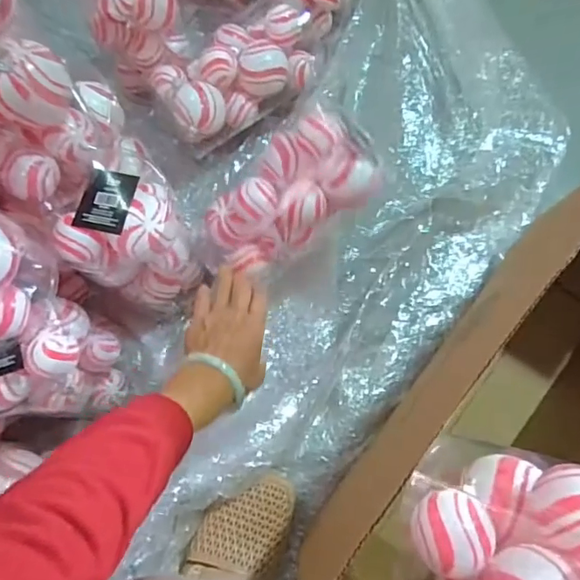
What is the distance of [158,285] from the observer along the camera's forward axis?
0.606 m

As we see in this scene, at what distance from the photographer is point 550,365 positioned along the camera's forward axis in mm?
633

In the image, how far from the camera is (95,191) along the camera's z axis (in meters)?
0.497

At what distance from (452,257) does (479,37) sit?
14.13 inches

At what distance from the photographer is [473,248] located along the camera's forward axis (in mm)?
681

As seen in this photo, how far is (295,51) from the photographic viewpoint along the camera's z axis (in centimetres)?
70.7

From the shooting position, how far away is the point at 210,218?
61.0 cm

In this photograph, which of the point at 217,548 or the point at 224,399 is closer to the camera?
the point at 224,399

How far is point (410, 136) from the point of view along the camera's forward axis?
72.9cm

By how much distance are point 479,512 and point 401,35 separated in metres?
0.680

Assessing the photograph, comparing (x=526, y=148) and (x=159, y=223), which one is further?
(x=526, y=148)

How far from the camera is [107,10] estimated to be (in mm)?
588

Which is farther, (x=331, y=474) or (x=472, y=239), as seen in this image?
(x=472, y=239)

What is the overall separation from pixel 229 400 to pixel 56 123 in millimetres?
294

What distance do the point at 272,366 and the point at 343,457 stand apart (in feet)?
0.456

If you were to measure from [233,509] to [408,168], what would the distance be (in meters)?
0.503

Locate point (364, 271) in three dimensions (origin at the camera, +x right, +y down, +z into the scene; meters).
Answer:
(0.097, -0.024, 0.657)

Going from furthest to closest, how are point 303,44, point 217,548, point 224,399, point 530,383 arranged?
1. point 303,44
2. point 530,383
3. point 217,548
4. point 224,399

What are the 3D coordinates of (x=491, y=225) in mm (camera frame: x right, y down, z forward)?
(273, -87, 690)

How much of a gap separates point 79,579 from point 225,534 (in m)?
0.337

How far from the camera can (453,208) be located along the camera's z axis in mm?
660

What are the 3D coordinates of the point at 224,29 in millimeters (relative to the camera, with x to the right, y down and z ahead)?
(-87, -349, 680)

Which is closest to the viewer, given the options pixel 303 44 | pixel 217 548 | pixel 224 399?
pixel 224 399
